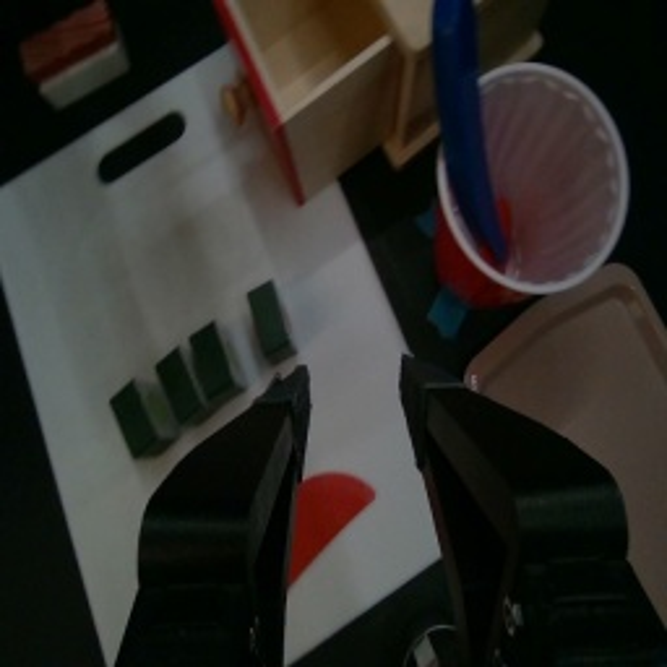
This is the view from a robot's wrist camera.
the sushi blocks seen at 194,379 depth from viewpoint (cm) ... 29.3
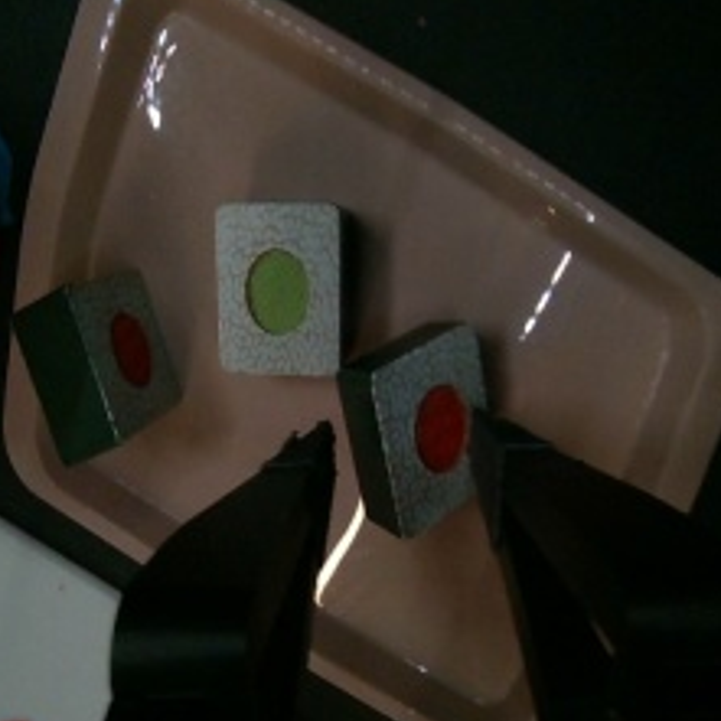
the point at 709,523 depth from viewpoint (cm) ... 16.5
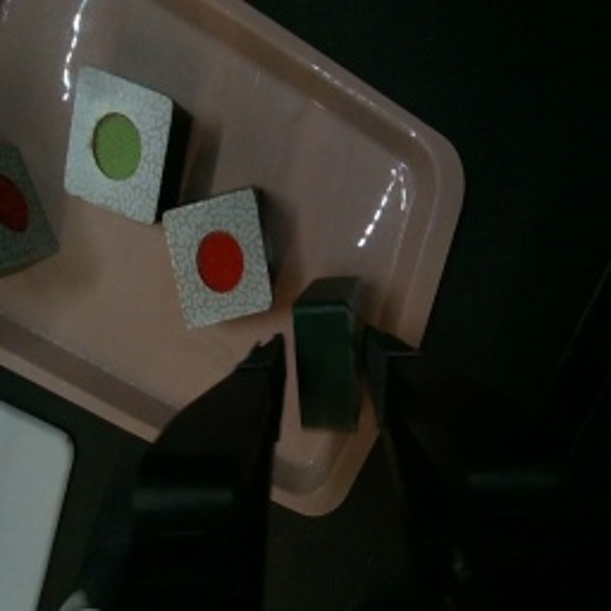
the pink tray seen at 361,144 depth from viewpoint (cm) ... 16.2
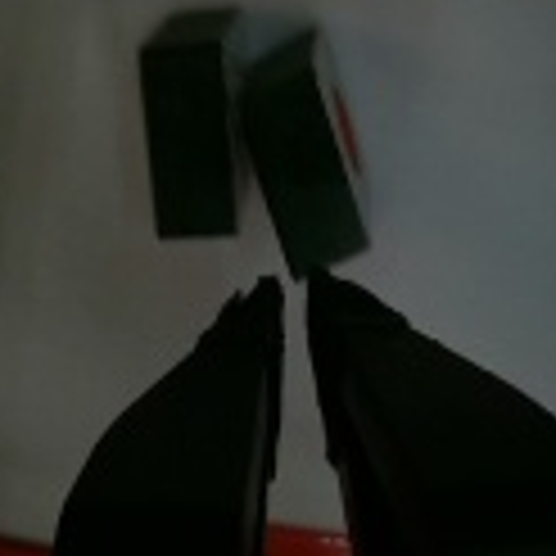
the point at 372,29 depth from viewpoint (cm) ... 19.4
